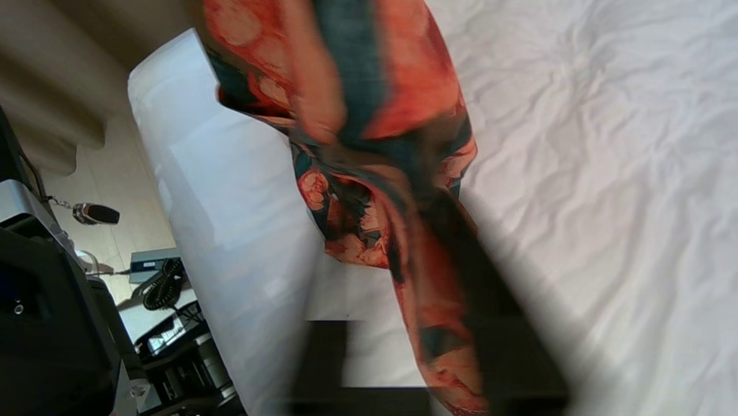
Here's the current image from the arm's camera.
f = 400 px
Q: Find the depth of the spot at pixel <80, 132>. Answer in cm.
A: The camera is 152.0 cm from the spot at pixel <80, 132>.
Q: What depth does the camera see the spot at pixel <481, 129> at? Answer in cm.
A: That's 64.6 cm.
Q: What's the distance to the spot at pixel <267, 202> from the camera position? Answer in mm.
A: Depth: 682 mm.
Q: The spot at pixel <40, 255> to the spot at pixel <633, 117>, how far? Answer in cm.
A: The distance is about 80.9 cm.
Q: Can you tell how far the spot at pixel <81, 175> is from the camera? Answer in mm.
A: Its depth is about 1629 mm.
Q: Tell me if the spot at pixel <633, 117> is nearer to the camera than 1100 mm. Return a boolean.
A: true
